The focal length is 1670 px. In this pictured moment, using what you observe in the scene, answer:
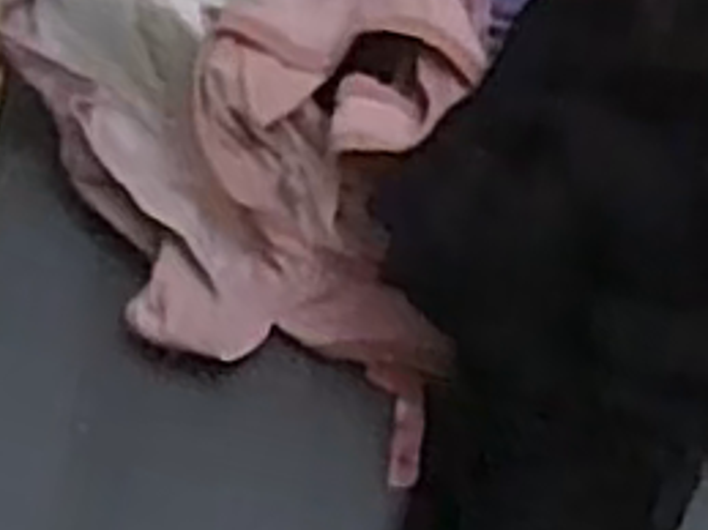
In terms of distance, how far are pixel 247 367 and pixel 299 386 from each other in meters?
0.023

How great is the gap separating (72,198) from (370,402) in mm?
164

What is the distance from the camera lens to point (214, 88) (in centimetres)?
68.2

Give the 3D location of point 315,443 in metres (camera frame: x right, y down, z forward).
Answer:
(-0.016, 0.073, 0.689)

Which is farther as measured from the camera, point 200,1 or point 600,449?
point 200,1

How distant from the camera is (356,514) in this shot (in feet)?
2.214

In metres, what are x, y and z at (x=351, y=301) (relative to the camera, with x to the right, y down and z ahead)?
(-0.001, 0.015, 0.703)

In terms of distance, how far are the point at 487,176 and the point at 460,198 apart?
0.046 feet

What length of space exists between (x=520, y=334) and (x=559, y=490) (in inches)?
2.28

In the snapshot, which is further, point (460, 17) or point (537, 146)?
point (460, 17)

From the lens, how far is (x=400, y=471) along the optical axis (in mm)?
671

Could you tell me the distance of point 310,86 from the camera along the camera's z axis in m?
0.688

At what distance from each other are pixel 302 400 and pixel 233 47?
0.484 feet

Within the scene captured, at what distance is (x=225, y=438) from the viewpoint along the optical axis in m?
0.686

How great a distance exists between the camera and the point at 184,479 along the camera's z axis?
674mm

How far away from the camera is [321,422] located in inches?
27.34

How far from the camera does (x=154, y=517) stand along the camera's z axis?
2.173ft

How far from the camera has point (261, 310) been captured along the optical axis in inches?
27.66

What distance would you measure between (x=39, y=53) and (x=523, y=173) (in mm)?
255

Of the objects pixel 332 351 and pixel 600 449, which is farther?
pixel 332 351

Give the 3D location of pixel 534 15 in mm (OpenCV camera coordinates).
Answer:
(72, -100, 665)
